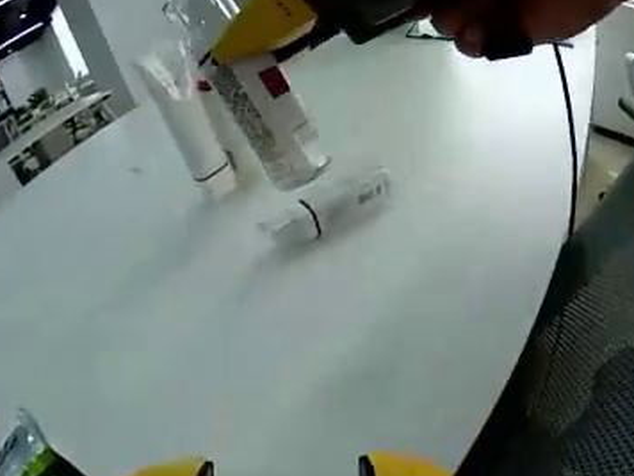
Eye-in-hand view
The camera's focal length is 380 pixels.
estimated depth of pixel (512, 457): 15.2 centimeters
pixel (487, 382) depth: 18.6 centimeters
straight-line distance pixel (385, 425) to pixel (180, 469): 12.7 centimeters
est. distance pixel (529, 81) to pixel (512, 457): 60.9 centimeters
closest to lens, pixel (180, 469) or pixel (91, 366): Pixel (180, 469)
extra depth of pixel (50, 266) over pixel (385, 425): 22.7 centimeters
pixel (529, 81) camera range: 53.9 centimeters
